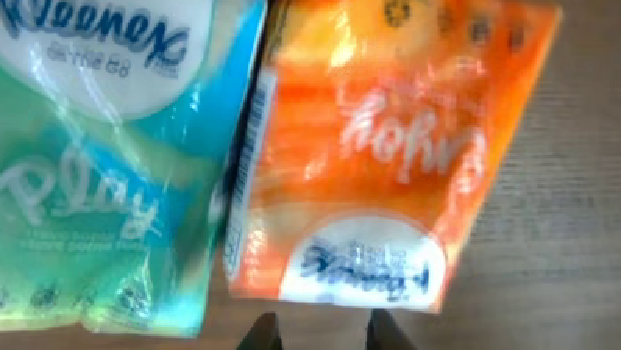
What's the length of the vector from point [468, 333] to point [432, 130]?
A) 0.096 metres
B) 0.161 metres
A
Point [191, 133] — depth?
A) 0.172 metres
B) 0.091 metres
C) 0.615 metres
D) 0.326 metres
B
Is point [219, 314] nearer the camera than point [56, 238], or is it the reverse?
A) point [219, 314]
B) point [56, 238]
B
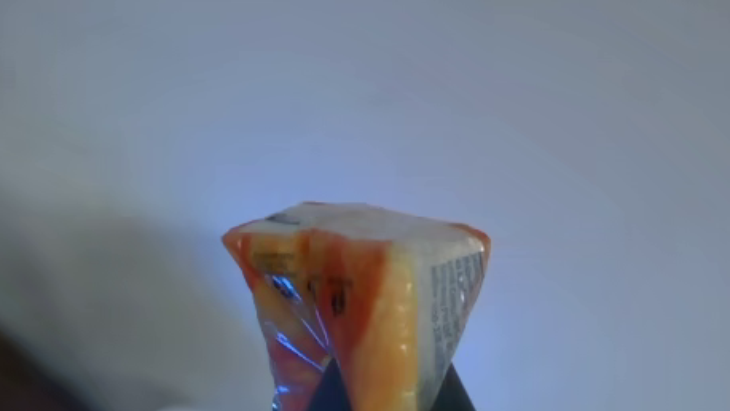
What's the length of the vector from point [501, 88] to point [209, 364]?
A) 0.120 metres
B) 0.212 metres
B
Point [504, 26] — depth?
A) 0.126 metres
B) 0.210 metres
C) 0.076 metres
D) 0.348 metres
B
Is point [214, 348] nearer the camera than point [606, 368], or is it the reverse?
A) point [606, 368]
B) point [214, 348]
A
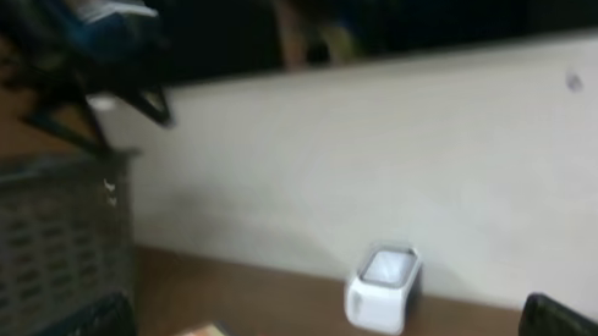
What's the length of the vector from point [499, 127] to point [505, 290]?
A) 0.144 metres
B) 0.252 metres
B
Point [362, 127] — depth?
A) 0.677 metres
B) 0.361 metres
A
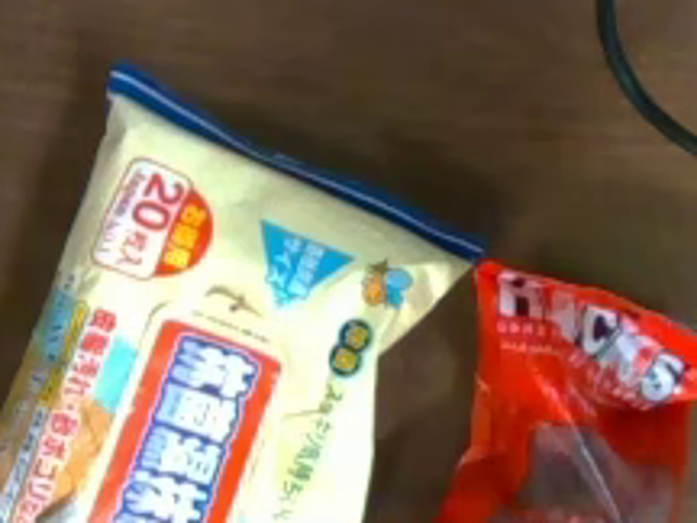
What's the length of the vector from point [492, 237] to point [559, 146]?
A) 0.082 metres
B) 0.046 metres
B
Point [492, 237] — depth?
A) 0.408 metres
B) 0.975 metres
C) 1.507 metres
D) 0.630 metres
A
